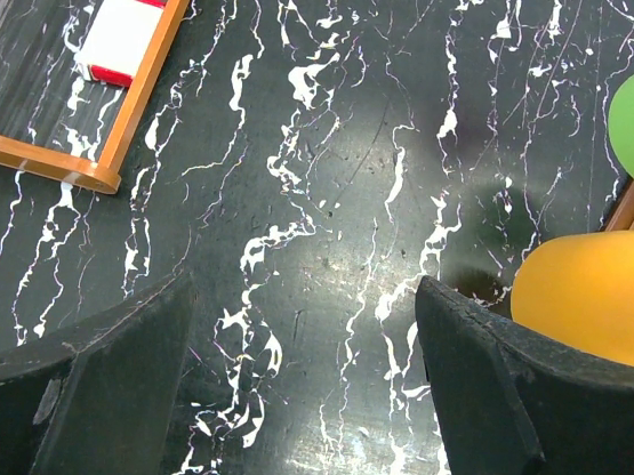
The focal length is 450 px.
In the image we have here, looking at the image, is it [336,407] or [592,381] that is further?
[336,407]

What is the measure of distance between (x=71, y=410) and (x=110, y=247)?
0.926 feet

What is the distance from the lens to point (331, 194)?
35.2 cm

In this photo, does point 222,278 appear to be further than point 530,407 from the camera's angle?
Yes

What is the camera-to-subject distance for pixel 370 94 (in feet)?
1.222

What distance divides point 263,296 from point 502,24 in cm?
31.8

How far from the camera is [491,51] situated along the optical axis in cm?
39.0

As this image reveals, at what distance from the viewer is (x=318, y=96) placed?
1.208 feet

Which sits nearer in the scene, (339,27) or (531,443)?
(531,443)

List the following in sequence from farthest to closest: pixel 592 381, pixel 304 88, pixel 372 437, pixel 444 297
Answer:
pixel 304 88, pixel 372 437, pixel 444 297, pixel 592 381

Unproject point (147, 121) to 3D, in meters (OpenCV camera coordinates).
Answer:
(-0.135, -0.093, 0.352)

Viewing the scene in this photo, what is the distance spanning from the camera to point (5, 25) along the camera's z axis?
357 millimetres

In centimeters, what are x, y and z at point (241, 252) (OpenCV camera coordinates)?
(-5.7, 1.2, 33.8)

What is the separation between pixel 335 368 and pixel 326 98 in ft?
0.701

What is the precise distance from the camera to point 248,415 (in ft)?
1.035

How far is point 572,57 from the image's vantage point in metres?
0.396

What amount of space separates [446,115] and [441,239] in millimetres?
106

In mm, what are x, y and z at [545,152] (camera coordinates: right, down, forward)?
(191, -71, 374)

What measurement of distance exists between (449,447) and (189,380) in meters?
0.243

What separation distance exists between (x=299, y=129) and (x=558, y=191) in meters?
0.218

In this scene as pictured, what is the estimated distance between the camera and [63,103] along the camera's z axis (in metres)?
0.349

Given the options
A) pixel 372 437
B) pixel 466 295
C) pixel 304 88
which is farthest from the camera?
pixel 304 88

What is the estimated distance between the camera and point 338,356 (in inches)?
12.93
